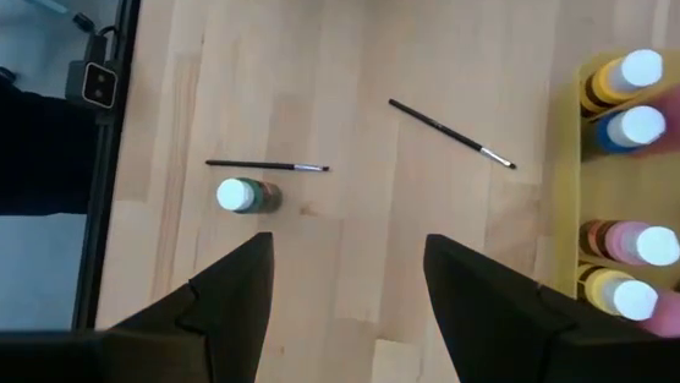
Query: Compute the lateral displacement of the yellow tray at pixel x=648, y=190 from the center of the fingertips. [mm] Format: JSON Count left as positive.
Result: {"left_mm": -295}
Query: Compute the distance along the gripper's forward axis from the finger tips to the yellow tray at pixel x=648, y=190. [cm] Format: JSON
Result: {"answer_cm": 24.1}
